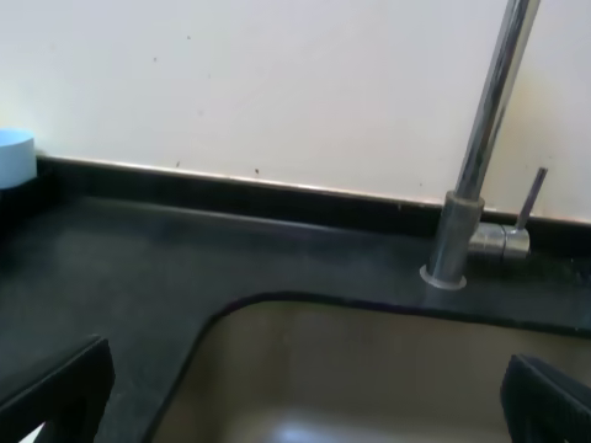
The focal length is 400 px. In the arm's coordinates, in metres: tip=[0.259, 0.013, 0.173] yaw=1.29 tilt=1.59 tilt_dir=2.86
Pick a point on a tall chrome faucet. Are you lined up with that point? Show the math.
Tall chrome faucet: at (482, 137)
Where the gripper would land if lowered straight down: below the picture
Gap right in the picture: about 0.163 m
Gap up in the picture: about 0.312 m
Picture right, in the arm's axes = (cos(yaw), sin(yaw)) = (cos(1.29), sin(1.29)) = (0.277, 0.961)
Picture up, in the arm's axes = (-sin(yaw), cos(yaw)) = (-0.961, 0.277)
Move = gap right * picture right + gap up * picture up = 0.163 * (0.277, 0.961) + 0.312 * (-0.961, 0.277) = (-0.255, 0.243) m
Target = tip + move = (0.259, 0.013) + (-0.255, 0.243) = (0.004, 0.256) m
Length of the move = sqrt((-0.255)^2 + 0.243^2) = 0.352 m
Lined up (within 0.02 m)? 0.352 >= 0.02, so no
